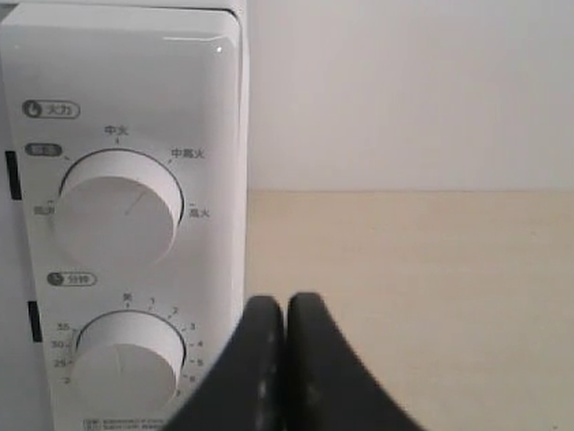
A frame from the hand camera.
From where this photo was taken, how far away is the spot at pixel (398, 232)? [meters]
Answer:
It's 0.595 m away.
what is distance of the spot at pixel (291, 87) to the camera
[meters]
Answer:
Depth: 0.588 m.
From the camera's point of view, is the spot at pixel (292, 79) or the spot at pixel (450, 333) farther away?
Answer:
Farther: the spot at pixel (292, 79)
